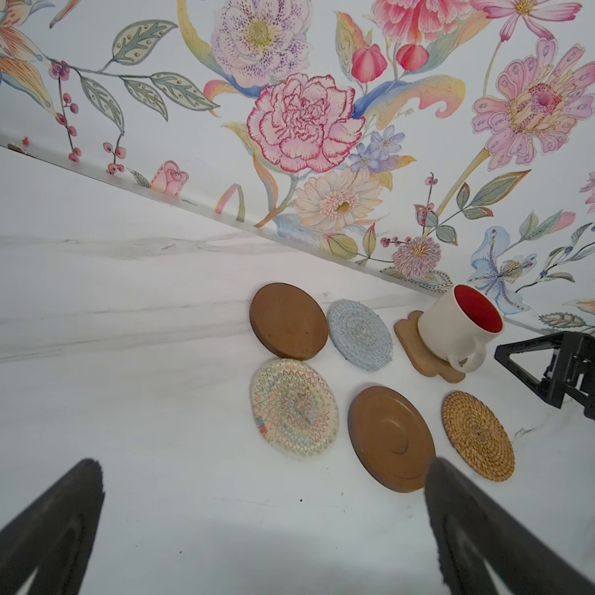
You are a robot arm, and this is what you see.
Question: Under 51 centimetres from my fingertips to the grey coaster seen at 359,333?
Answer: Yep

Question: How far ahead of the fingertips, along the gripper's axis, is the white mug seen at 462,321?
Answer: 31.5 centimetres forward.

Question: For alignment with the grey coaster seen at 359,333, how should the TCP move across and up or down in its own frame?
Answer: 13.4 centimetres right; 17.5 centimetres down.

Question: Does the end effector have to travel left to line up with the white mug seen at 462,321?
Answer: Nope

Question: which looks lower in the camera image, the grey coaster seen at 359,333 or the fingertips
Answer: The fingertips.

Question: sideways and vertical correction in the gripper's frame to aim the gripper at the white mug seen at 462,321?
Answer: 26.2 centimetres right; 14.6 centimetres down.

